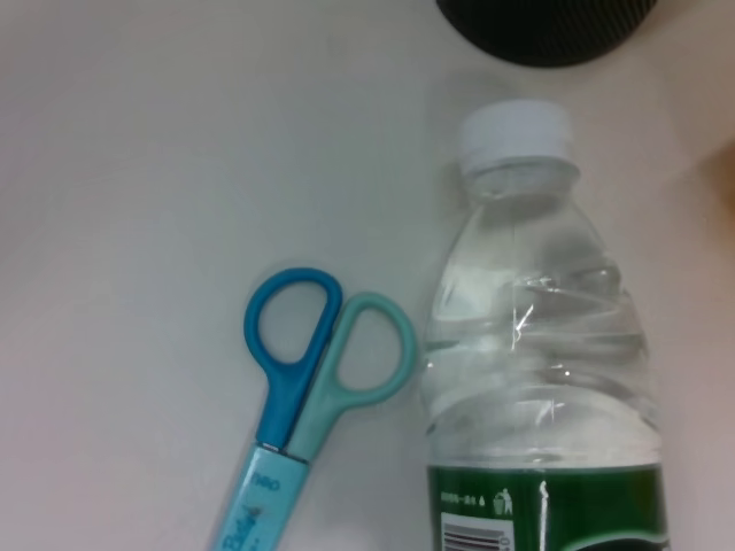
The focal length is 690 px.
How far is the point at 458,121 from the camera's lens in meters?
0.230

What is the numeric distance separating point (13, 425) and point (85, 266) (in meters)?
0.051

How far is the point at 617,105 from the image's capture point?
23.3 cm

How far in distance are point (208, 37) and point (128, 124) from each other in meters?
0.040

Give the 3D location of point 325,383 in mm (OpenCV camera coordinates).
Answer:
(-15, 32, 210)

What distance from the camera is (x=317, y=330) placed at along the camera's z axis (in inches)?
8.35

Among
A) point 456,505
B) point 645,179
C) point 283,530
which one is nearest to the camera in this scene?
point 456,505

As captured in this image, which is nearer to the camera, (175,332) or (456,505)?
(456,505)

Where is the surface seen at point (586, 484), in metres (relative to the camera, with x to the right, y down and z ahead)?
(0.046, 0.046, 0.154)

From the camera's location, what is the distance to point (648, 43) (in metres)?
0.237

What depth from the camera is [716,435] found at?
0.703 ft

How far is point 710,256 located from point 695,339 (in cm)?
2.7

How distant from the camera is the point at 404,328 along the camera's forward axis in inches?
8.46

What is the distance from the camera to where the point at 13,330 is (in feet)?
0.699

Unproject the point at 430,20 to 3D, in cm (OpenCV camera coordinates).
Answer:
(1.8, -8.7, 23.6)

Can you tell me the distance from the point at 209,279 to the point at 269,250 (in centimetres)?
2.0

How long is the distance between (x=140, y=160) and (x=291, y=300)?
0.219ft

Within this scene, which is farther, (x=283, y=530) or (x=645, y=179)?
(x=645, y=179)

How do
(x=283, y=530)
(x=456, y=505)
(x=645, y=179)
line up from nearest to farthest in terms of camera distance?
(x=456, y=505) → (x=283, y=530) → (x=645, y=179)

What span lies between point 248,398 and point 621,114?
0.152 m

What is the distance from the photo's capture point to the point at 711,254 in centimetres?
22.4

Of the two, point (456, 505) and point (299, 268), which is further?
point (299, 268)

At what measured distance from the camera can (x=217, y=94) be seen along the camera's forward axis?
0.229 meters
